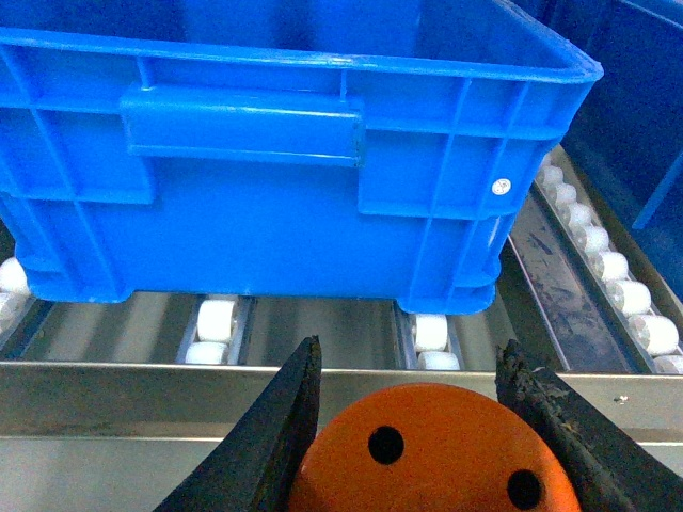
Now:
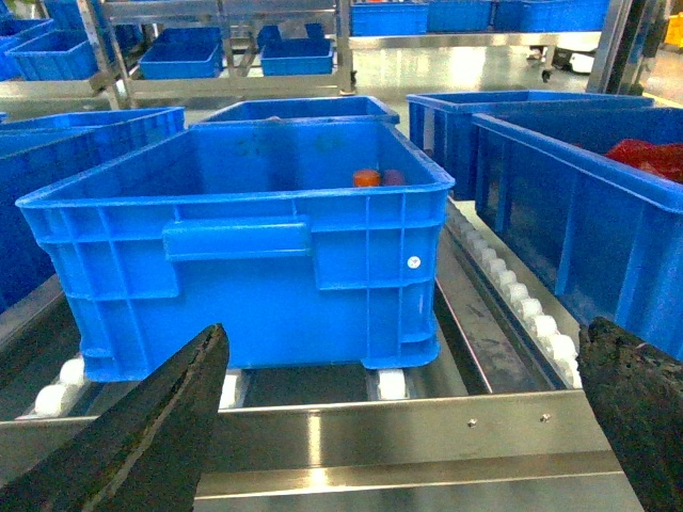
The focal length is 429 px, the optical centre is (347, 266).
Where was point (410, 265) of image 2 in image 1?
[495, 190]
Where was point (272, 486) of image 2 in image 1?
hidden
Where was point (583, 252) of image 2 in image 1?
out of view
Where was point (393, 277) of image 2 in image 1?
[465, 204]
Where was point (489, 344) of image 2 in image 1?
[561, 295]
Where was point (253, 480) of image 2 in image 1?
hidden
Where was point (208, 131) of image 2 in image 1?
out of view
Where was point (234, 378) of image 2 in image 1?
[230, 305]
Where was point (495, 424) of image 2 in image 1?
hidden
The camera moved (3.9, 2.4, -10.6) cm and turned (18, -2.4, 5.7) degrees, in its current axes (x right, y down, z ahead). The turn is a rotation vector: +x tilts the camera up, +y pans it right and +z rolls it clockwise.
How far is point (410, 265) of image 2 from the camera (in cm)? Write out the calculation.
Match in image 1: (495, 190)
Lens distortion: small
With the camera's turn undone = (495, 190) rotated by (-18, 2.4, -5.7) degrees = (512, 310)
Parallax in x = 512 - 410 = 102 px
Pixels from centre = 512 - 347 = 165 px
Depth = (focal length · move right - pixels from centre · move ahead) / parallax = (429 · 3.9 - 165 · (-10.6)) / 102 = (1673.1 - (-1749)) / 102 = 3422.1 / 102 = 33.5 cm
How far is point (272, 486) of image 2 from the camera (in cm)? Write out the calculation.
Match in image 1: hidden, so can't triangulate
Depth by eye ≈ 32.1 cm
